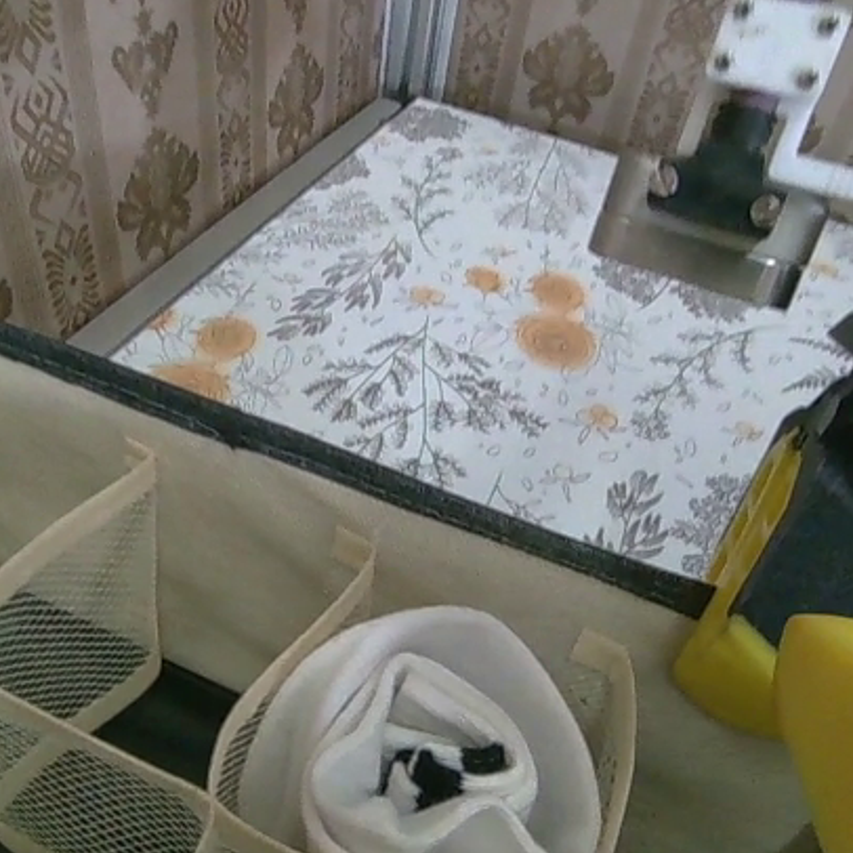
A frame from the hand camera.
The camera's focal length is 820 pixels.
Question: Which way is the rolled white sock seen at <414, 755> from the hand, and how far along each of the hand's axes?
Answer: Right 1.3 cm, then down 7.0 cm, then forward 4.4 cm

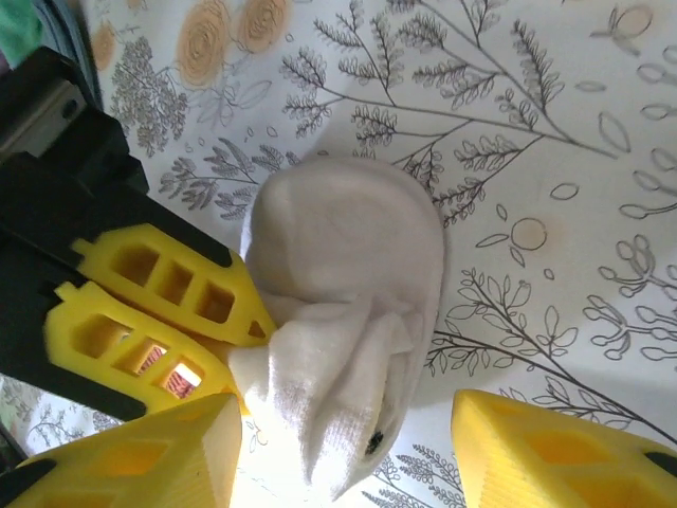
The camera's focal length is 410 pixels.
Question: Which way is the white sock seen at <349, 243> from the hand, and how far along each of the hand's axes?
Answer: Right 0.2 cm, then up 1.6 cm, then forward 5.7 cm

